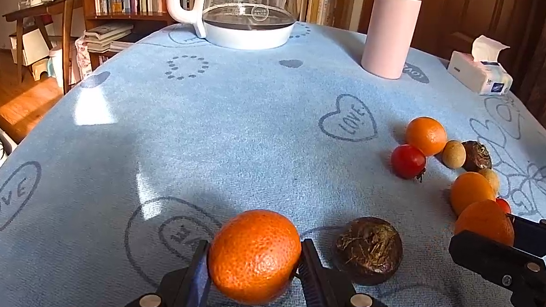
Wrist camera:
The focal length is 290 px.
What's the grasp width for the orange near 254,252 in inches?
1.3 inches
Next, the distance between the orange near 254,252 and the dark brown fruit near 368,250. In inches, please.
2.9 inches
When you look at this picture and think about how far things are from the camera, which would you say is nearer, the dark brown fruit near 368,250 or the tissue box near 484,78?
the dark brown fruit
